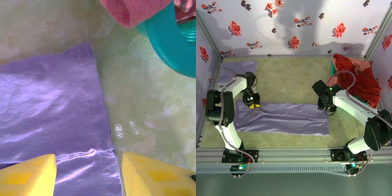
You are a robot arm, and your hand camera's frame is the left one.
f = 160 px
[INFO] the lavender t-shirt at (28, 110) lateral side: left
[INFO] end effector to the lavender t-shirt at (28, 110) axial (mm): 88
